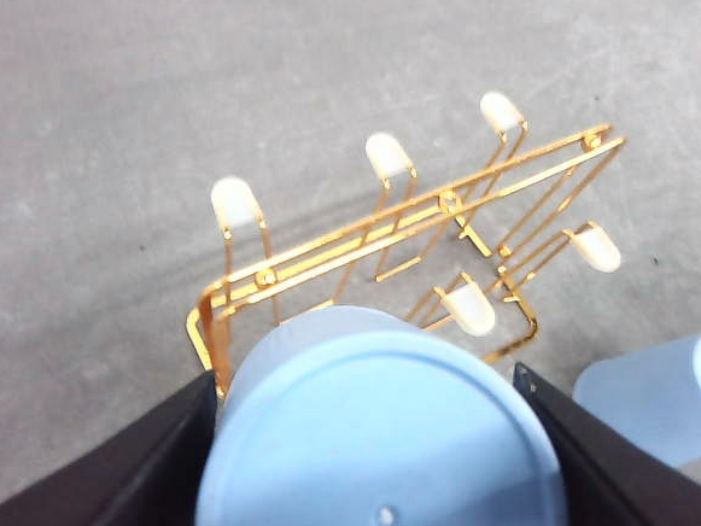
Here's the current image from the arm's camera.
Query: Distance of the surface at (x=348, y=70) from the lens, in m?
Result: 0.513m.
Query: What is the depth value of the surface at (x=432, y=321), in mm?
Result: 410mm.
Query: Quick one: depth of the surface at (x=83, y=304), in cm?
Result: 37.8cm.
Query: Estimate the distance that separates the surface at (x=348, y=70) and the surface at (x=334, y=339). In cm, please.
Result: 46.8cm.
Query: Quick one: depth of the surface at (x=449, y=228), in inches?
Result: 17.7in.
